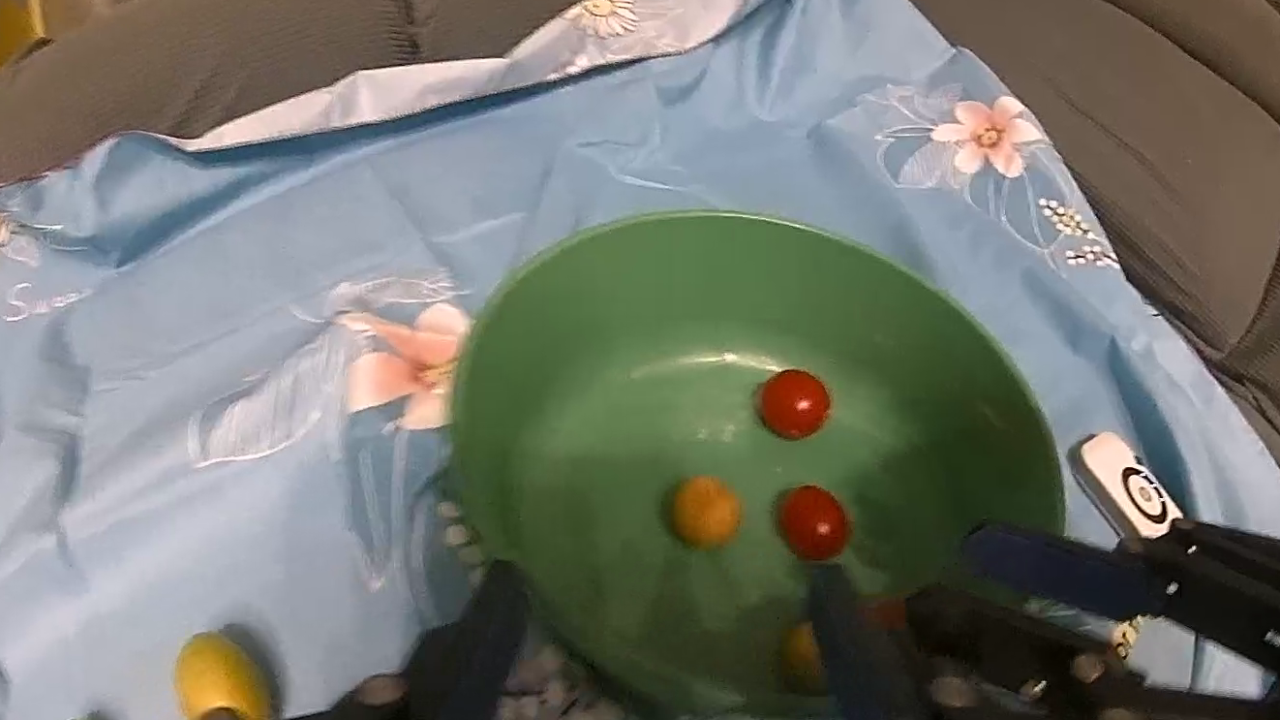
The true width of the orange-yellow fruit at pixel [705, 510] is 2.9 cm.
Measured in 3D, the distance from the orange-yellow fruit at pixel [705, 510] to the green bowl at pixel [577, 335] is 8.7 cm.
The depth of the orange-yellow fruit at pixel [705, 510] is 22.1 cm.
